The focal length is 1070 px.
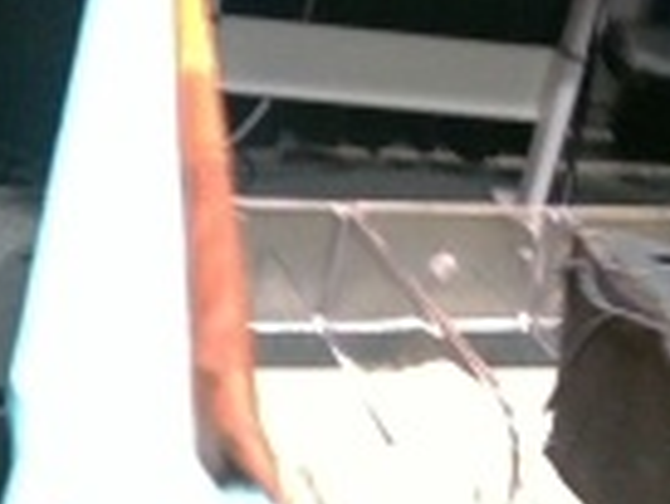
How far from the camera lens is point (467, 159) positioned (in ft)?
8.524

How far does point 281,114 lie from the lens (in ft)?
7.994

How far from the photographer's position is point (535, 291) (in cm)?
38.0

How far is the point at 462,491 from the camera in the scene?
45.0 cm

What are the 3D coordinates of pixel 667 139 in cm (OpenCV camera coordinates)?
(77.9, -26.5, 257.4)

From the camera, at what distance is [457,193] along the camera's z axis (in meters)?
2.433

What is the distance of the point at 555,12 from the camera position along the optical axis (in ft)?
7.422

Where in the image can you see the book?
(163,408)

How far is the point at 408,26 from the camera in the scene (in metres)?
2.218

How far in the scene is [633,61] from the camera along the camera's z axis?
226.9cm
